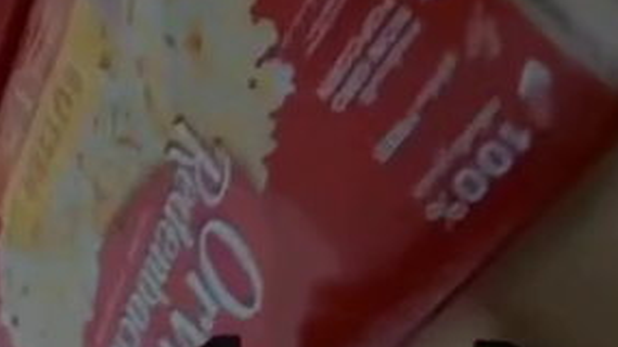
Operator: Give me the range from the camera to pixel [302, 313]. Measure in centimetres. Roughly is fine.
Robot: 11 cm
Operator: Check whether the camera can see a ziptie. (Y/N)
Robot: N
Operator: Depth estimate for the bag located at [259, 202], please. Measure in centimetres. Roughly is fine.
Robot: 11 cm
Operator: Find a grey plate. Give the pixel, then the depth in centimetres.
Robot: I can't find the grey plate in this picture.
